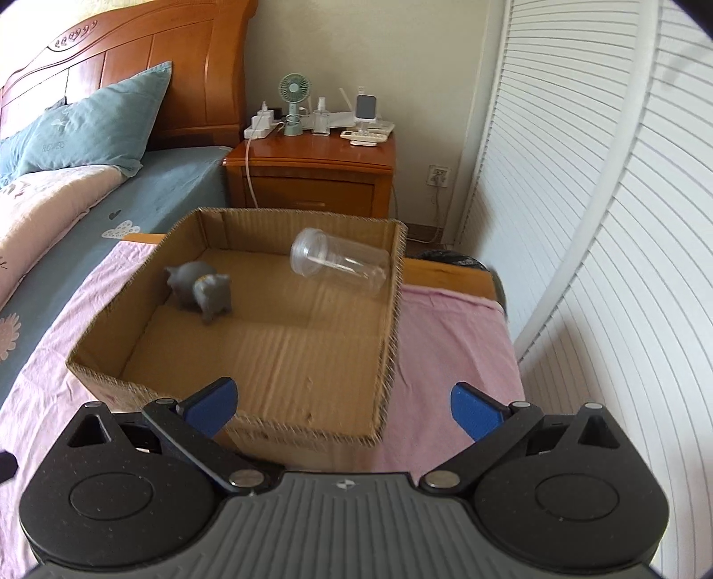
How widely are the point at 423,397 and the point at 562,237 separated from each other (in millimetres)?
487

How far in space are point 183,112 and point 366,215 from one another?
0.722 metres

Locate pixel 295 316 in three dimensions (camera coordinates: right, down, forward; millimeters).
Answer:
(-48, 12, 322)

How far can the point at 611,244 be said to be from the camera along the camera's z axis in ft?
1.144

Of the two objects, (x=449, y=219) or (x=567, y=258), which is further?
(x=449, y=219)

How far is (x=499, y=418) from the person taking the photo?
0.296 feet

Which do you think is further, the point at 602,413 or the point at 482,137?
the point at 482,137

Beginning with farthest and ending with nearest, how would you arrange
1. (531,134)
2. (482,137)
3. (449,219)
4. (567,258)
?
(449,219) > (482,137) > (531,134) > (567,258)

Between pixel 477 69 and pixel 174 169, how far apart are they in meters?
1.041

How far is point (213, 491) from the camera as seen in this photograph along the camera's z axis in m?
0.051

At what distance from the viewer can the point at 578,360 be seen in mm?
413

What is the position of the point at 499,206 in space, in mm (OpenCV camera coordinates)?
(461, -292, 881)

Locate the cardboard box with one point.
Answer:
[312,428]

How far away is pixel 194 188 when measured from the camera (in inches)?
29.40

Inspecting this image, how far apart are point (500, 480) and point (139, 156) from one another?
3.579 ft

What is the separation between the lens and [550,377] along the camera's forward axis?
488 mm

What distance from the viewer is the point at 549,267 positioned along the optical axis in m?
0.588

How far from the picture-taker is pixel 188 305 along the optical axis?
321 millimetres
